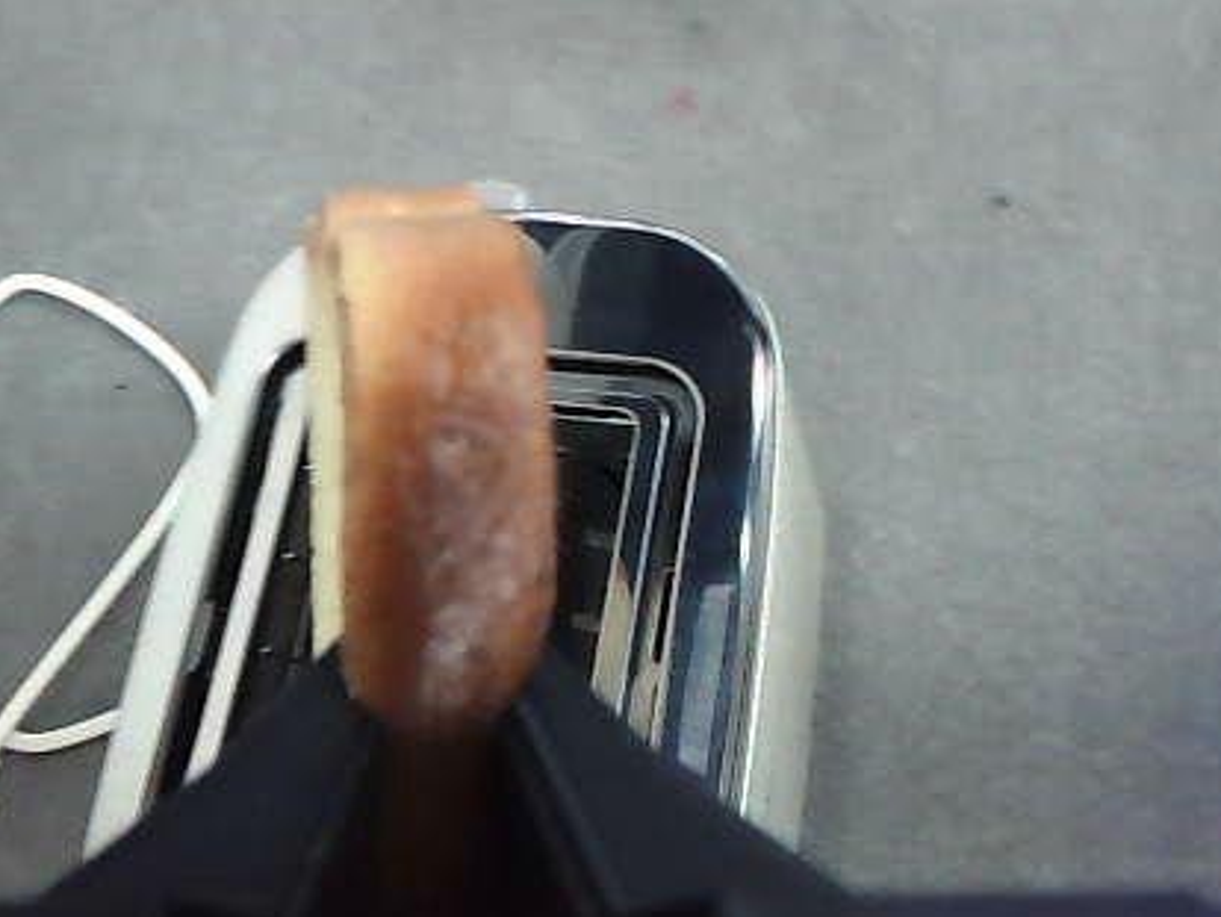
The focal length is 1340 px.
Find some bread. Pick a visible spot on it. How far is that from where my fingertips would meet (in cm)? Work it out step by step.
Where the fingertips would meet: at (437, 640), depth ≈ 13.3 cm
Bread: at (432, 429), depth ≈ 9.9 cm
Ahead = object depth - fingertip depth = 9.9 - 13.3 = -3.4 cm
Right of the fingertips ≈ 0.0 cm
Down from the fingertips ≈ -2.3 cm
Straight-line distance = √(ahead² + right² + down²) = √((-3.4)² + 0.0² + (-2.3)²) = 4.1 cm
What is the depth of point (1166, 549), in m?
0.44
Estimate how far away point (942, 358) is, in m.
0.49
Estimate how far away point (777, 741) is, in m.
0.36
